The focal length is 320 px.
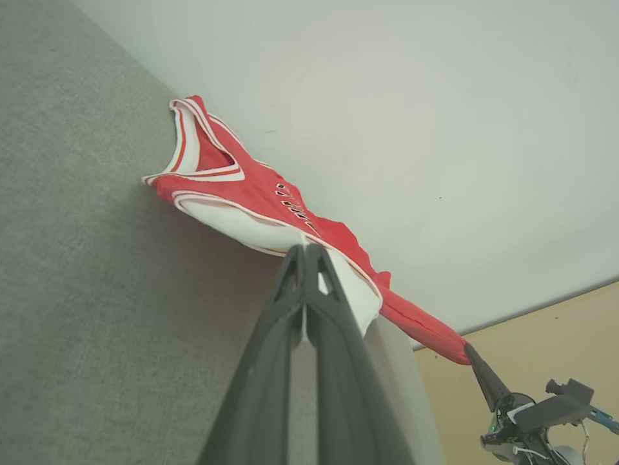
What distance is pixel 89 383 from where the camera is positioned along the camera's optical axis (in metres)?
0.149

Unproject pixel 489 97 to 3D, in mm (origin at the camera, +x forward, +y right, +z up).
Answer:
(580, 334, 251)

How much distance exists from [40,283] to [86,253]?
0.106 feet

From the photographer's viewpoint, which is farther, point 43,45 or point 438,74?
point 438,74

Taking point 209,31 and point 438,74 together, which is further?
point 438,74

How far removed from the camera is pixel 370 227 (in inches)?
30.13

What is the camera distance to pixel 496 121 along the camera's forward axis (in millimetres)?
617

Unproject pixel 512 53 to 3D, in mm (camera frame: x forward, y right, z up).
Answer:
(530, 345, 304)

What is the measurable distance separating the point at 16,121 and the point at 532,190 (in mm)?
946

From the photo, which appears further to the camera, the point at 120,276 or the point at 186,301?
the point at 186,301

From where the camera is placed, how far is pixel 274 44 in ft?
1.488

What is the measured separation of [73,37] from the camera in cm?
27.4

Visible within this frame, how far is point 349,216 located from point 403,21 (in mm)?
382

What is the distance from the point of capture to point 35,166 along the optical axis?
0.584 ft

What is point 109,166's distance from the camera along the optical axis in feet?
0.749

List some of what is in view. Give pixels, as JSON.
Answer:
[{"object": "garment", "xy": [249, 193]}]

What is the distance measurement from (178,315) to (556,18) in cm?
70.3

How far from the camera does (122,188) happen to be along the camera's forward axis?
9.00 inches
